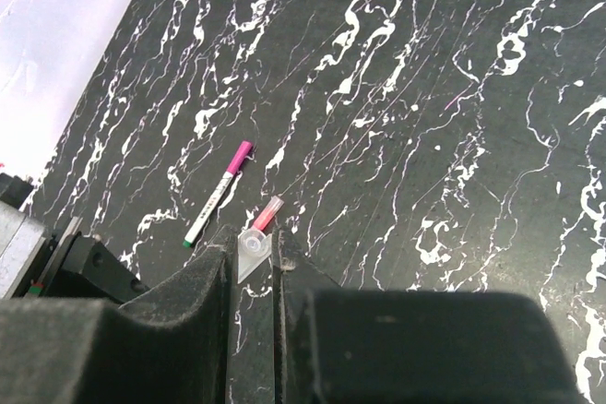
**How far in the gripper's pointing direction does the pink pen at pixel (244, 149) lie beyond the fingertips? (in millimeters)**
248 millimeters

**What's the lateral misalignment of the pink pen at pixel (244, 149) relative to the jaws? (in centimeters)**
2.5 centimeters left

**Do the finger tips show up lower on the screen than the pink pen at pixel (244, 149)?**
yes

